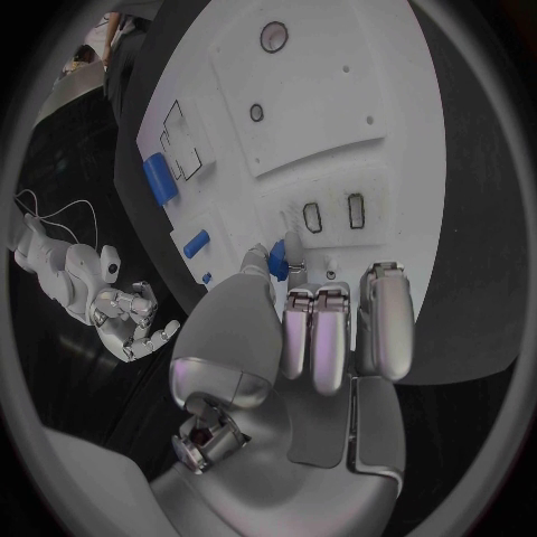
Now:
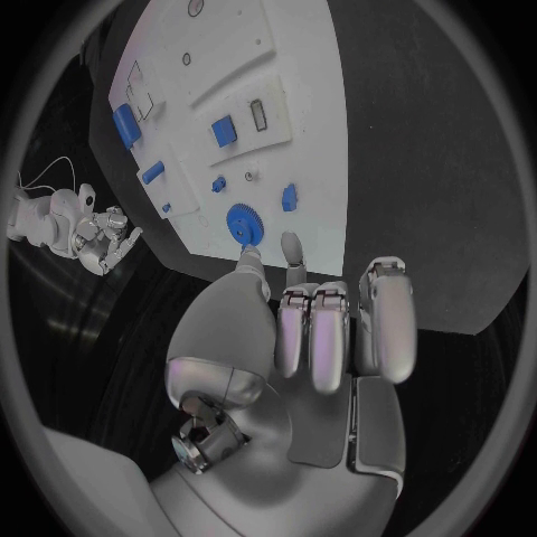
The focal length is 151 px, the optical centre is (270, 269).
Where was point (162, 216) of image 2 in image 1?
[199, 283]
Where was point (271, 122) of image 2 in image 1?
[370, 222]
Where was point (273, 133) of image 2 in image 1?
[370, 234]
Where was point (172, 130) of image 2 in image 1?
[223, 198]
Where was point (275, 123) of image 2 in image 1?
[375, 224]
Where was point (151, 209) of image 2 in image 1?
[184, 269]
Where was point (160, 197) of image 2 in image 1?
[199, 266]
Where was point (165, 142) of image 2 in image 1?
[210, 209]
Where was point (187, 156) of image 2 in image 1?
[241, 231]
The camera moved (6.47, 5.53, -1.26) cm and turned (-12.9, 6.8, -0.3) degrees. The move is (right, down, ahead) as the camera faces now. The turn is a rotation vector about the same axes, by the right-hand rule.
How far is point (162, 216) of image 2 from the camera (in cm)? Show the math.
Match in image 1: (199, 283)
Lens distortion: too large to triangulate
Estimated depth: about 28.3 cm
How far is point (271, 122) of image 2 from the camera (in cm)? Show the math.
Match in image 1: (370, 222)
Lens distortion: too large to triangulate
Estimated depth: about 11.2 cm
